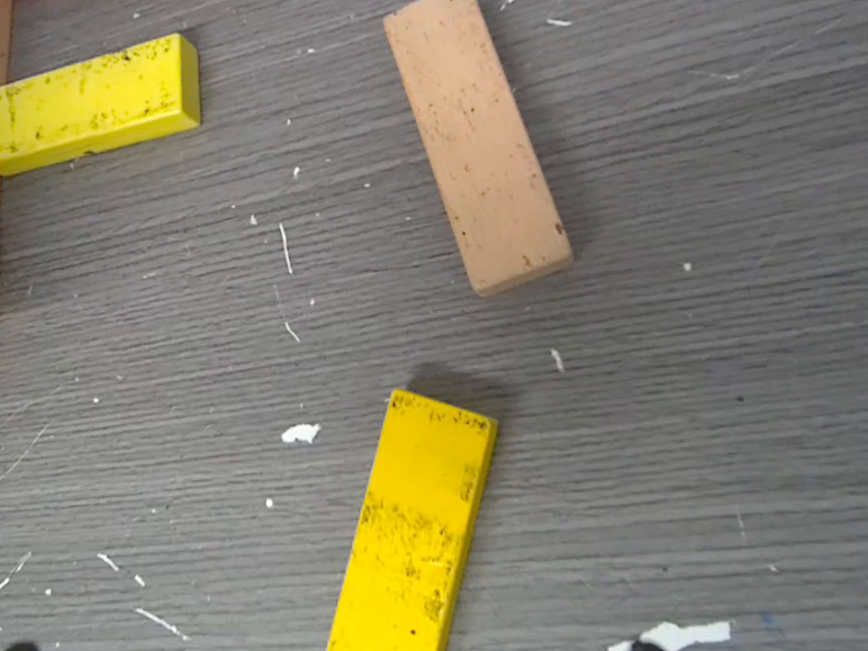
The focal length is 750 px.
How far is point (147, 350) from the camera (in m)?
0.268
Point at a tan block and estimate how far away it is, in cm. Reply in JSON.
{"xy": [479, 136], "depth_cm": 22.4}
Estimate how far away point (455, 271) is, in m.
0.234
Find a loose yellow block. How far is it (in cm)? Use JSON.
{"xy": [403, 585], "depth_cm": 20.6}
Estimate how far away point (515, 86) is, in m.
0.238
